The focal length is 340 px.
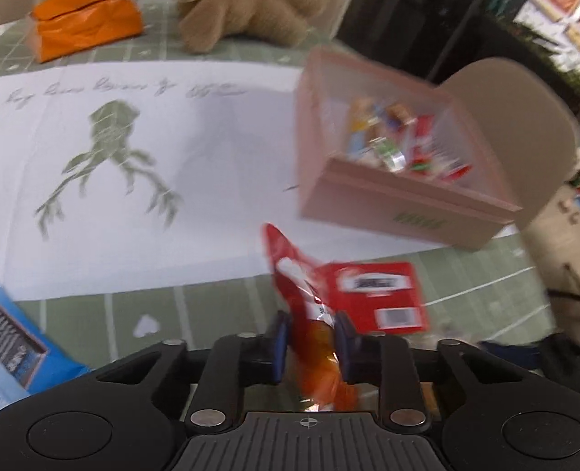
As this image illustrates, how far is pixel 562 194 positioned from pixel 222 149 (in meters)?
3.29

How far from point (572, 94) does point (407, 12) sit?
1172 millimetres

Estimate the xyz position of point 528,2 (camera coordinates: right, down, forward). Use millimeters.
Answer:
(1533, -1540, 1392)

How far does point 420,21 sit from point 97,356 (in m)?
2.29

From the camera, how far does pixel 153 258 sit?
21.5cm

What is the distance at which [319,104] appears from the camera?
26.3cm

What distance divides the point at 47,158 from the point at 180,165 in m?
0.12

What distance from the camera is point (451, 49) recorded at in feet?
5.94

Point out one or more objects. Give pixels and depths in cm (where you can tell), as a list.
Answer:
- small red sachet [375,297]
- red chicken snack pack [302,301]
- green frog drawing [125,156]: 25.6 cm

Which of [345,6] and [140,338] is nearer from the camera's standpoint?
[140,338]

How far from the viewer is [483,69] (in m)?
0.68

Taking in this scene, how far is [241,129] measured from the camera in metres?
0.32

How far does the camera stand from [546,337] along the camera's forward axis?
0.678 ft

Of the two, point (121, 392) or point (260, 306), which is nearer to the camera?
point (121, 392)

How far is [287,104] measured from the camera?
36.3cm

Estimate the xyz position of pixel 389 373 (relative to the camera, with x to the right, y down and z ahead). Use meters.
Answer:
(0.024, 0.033, 0.075)

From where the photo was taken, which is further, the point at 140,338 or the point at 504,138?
the point at 504,138

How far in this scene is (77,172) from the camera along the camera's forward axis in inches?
9.17
